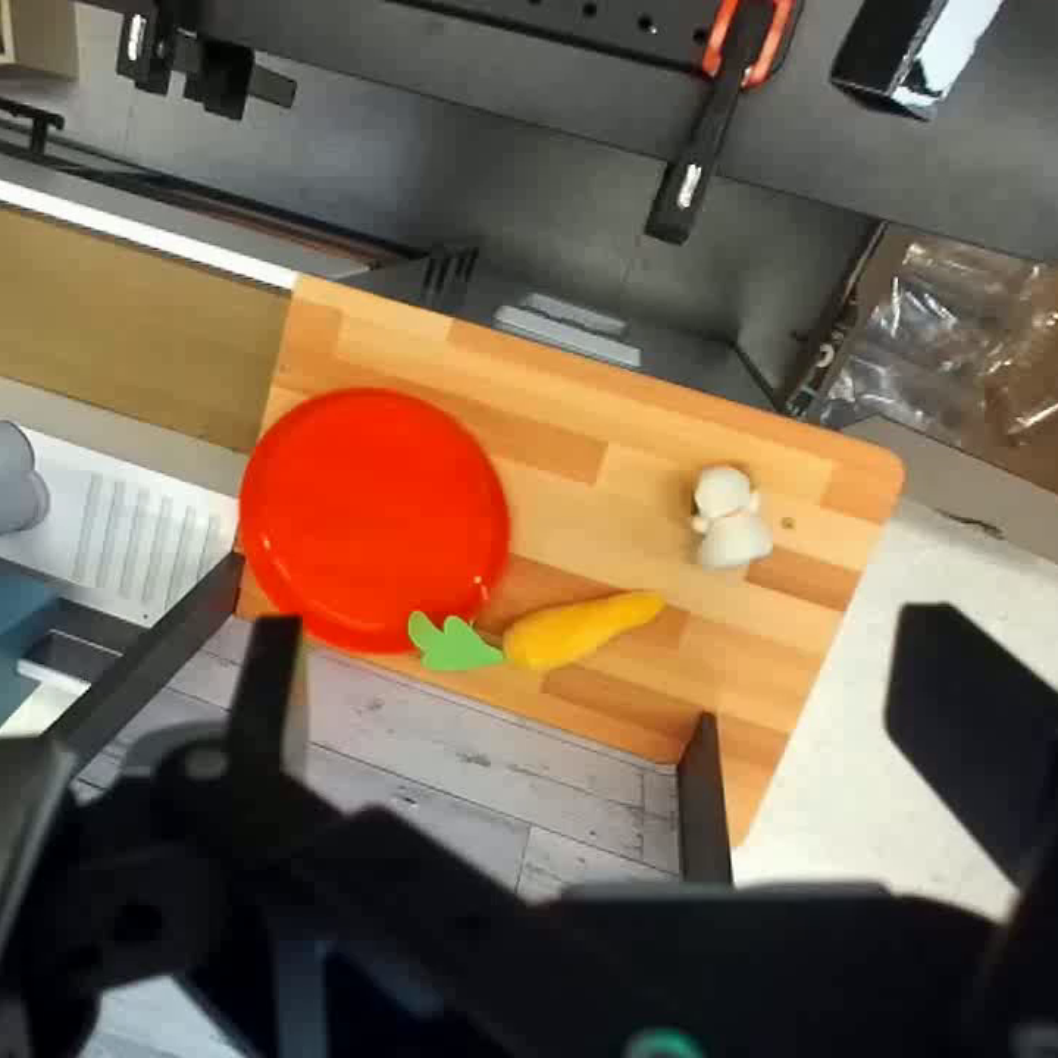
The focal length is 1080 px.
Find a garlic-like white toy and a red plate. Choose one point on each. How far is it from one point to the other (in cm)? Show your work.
Garlic-like white toy: pixel (736, 538), depth ≈ 65.8 cm
Red plate: pixel (371, 501), depth ≈ 72.0 cm
Gap in the image plane ≈ 22.7 cm
Depth gap = 72.0 − 65.8 = 6.2 cm
Total distance = √(gap in the image plane² + depth gap²) = √(22.7² + 6.2²) = 23.5 cm
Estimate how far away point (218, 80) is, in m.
0.592
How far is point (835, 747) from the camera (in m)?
1.229
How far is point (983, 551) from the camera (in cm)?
117.5
